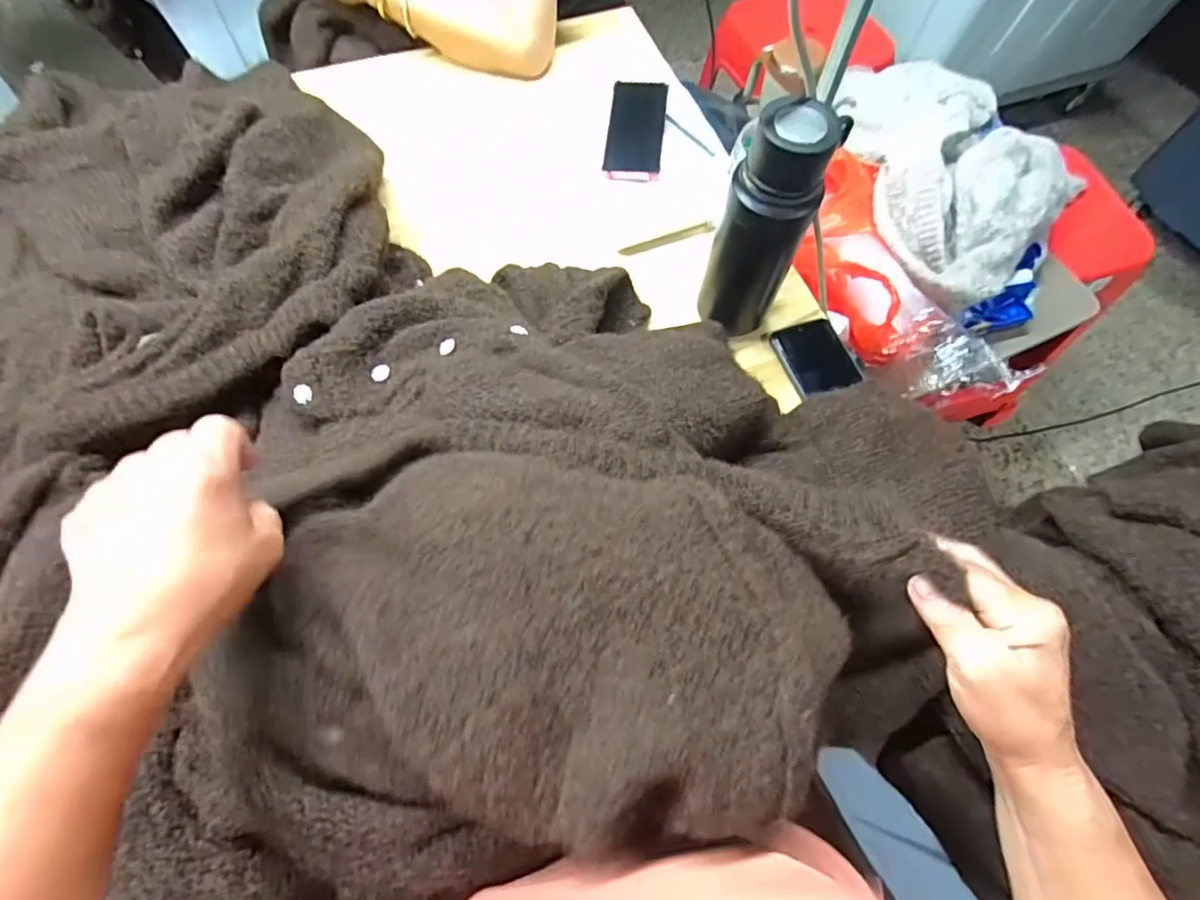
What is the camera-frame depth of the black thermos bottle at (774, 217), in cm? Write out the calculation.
Opposite edges: (816, 99), (725, 331)
Actual size across the line of sight ~ 24.9 cm
Apparent size = sqrt((816 - 725)**2 + (331 - 99)**2) = 249 px
Focal length ~ 580 px
Distance from the camera = focal length * actual size / apparent size = 580 * 24.9 / 249 = 58.0 cm
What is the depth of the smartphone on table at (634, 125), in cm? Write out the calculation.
Opposite edges: (640, 82), (629, 181)
Actual size across the line of sight ~ 13.5 cm
Apparent size = sqrt((640 - 629)**2 + (181 - 82)**2) = 100 px
Distance from the camera = focal length * actual size / apparent size = 580 * 13.5 / 100 = 78.3 cm
